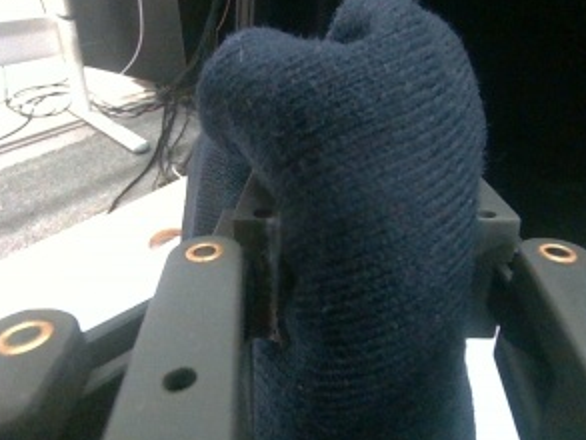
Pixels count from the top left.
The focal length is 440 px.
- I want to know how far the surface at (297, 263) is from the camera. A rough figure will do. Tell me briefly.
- Roughly 78 millimeters.
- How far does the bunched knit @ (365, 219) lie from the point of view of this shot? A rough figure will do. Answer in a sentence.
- Its depth is about 72 millimeters.
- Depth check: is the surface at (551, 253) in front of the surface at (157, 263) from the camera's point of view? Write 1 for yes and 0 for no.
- 1
